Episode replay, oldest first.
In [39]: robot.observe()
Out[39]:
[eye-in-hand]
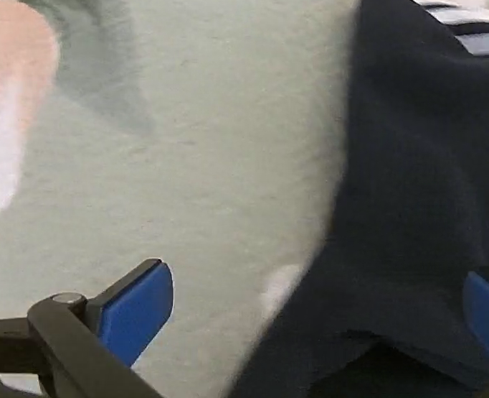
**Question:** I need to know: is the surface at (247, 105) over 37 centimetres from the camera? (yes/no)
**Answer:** No

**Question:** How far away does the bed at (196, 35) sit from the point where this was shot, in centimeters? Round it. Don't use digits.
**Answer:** Thirty centimetres

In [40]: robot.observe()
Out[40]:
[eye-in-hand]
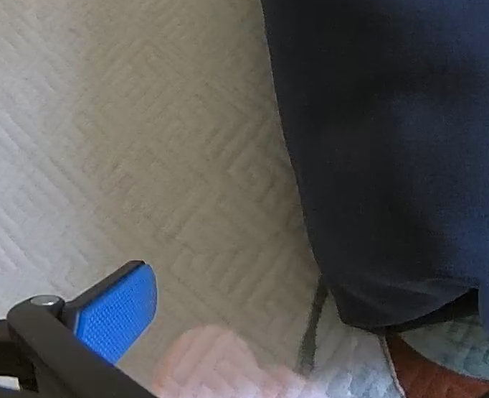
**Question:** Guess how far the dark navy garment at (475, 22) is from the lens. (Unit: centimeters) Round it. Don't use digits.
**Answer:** Sixteen centimetres

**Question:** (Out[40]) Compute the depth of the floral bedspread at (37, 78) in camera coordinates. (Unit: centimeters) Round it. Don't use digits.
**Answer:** Twenty-six centimetres

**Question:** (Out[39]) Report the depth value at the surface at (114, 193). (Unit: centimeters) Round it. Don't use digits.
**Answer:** Twenty-six centimetres

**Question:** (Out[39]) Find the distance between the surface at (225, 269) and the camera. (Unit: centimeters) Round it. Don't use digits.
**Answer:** Twenty-five centimetres

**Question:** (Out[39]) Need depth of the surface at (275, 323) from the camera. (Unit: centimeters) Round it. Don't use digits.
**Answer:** Twenty-one centimetres

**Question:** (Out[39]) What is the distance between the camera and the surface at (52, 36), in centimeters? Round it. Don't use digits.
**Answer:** Thirty centimetres

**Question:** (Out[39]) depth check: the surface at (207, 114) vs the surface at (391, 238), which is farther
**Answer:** The surface at (207, 114)

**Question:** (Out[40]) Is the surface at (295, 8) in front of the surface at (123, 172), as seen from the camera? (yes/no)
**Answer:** Yes

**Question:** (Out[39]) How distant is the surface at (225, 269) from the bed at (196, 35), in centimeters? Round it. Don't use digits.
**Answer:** Fourteen centimetres

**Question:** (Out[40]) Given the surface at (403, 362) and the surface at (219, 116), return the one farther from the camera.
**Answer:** The surface at (219, 116)

